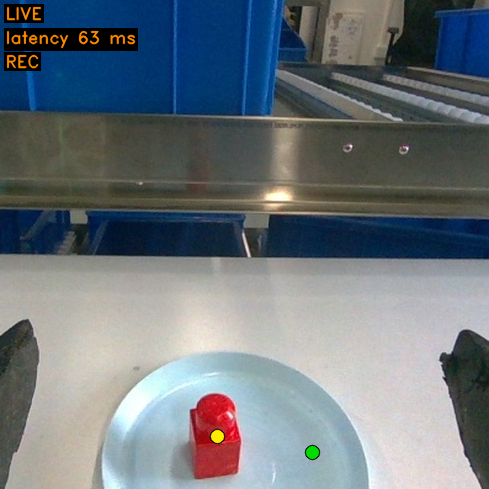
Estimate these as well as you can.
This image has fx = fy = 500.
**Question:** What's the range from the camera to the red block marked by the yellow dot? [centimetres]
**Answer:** Approx. 32.6 centimetres

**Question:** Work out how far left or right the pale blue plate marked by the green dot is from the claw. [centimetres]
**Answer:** Right by 7.0 centimetres

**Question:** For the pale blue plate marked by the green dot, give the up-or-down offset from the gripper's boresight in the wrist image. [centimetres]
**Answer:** Down by 25.0 centimetres

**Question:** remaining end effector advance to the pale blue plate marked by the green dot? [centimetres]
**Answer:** Approx. 15.2 centimetres

